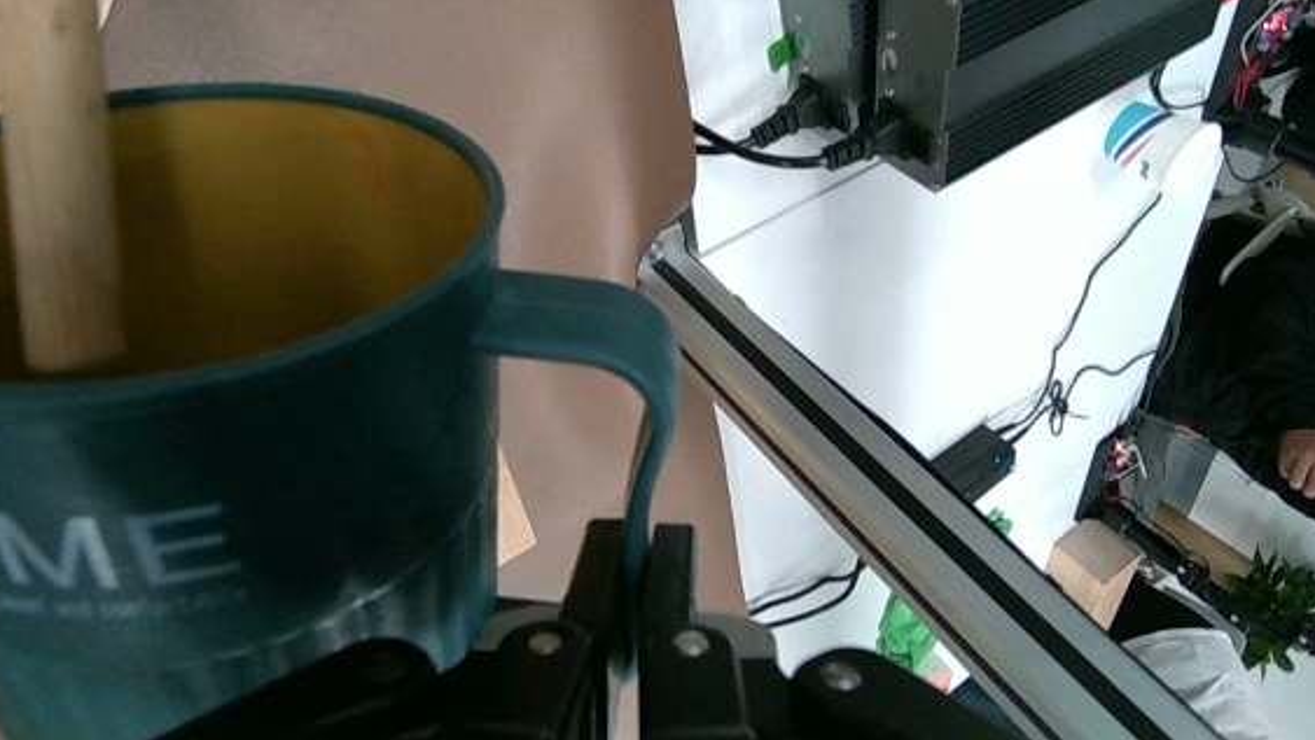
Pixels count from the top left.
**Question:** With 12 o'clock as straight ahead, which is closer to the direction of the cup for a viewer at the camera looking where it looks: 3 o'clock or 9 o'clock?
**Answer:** 3 o'clock

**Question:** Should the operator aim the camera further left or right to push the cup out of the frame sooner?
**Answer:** left

